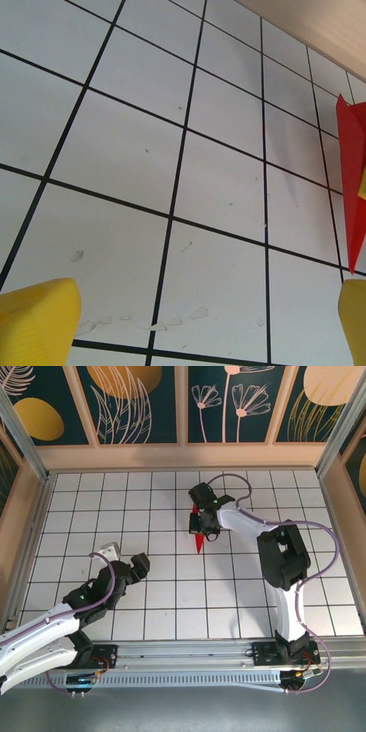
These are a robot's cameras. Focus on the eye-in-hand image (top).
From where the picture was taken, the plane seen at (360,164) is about 11.1 in away.
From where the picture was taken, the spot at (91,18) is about 12.6 in away.
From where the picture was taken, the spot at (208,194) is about 11.1 in away.
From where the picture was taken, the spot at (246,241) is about 10.9 in away.
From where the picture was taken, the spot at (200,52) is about 14.8 in away.
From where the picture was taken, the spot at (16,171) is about 8.6 in away.
